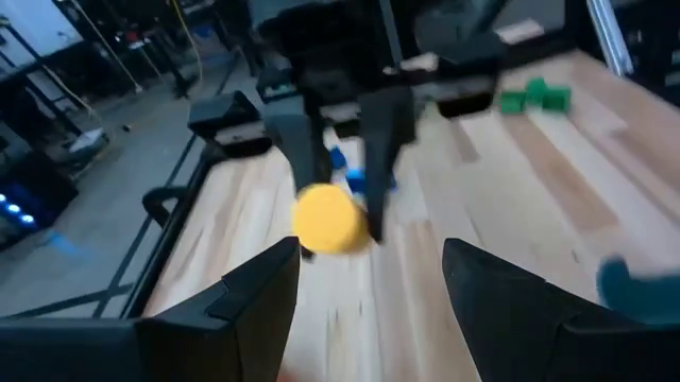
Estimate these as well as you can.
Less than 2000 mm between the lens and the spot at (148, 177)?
no
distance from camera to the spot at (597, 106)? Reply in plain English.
It's 471 mm away.
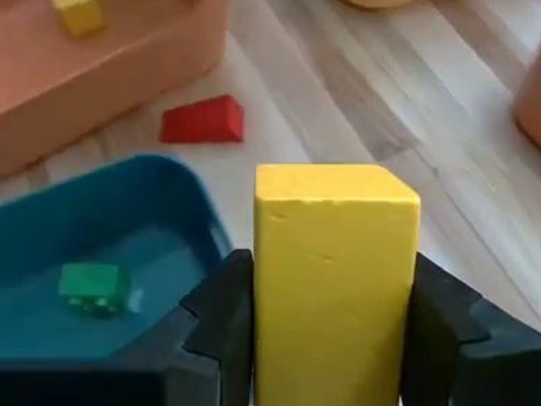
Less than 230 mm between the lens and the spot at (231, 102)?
no
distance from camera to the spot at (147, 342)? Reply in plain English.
It's 64 mm away.
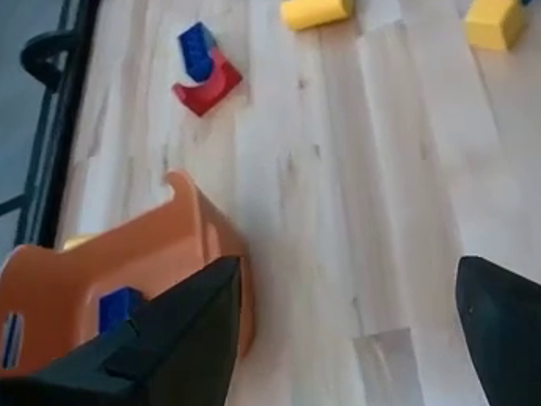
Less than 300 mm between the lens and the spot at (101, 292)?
no
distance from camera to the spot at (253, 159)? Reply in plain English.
It's 455 mm away.
